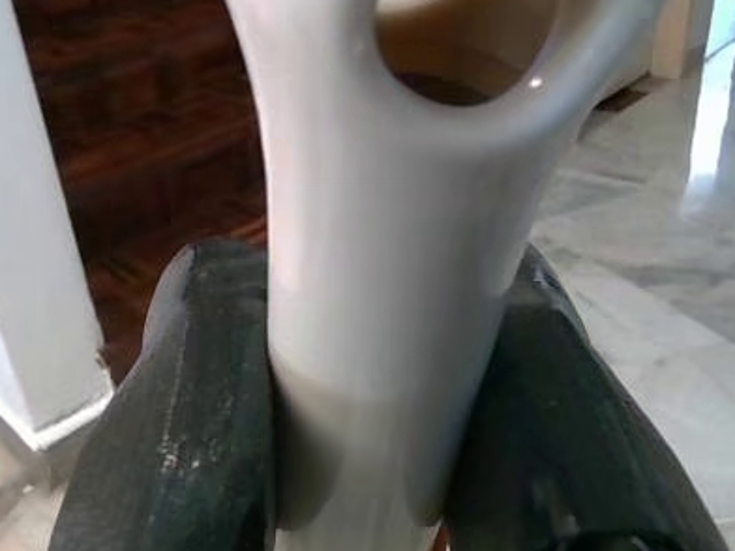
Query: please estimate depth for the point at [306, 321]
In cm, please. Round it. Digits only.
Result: 6
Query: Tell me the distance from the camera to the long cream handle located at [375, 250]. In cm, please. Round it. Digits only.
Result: 6
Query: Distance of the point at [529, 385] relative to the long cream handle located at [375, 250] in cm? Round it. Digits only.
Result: 2
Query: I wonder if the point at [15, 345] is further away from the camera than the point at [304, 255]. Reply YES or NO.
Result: YES
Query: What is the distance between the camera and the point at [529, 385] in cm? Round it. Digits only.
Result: 7
